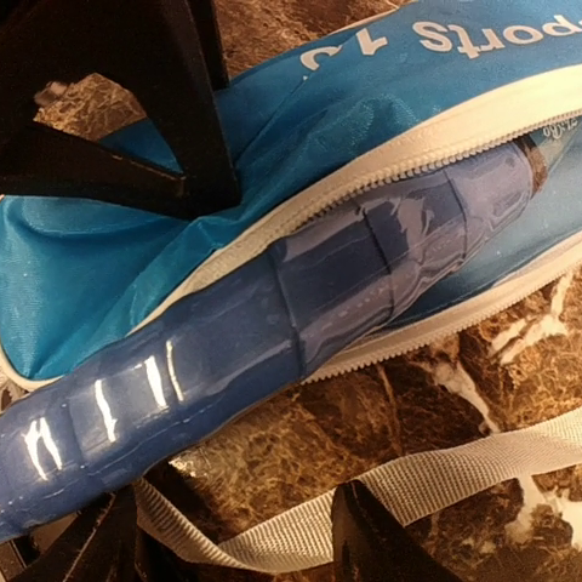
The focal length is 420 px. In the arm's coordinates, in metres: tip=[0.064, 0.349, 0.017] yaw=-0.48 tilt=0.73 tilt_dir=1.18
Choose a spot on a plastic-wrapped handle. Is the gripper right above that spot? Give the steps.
Plastic-wrapped handle: at (261, 327)
Where the gripper would land: (237, 495)
Offset right in the image ≈ 0.008 m
Offset up in the image ≈ 0.039 m
Image right, in the arm's axes = (cos(yaw), sin(yaw)) = (cos(-0.48), sin(-0.48)) = (0.887, -0.462)
Image up, in the arm's axes = (-sin(yaw), cos(yaw)) = (0.462, 0.887)
Move = offset right × image right + offset up × image up = 0.008 × (0.887, -0.462) + 0.039 × (0.462, 0.887) = (0.025, 0.031) m
Target = tip + move = (0.064, 0.349) + (0.025, 0.031) = (0.089, 0.380) m
Length of the move = √(0.025² + 0.031²) = 0.040 m
Lined up (within 0.02 m)? 0.040 ≥ 0.02, so no
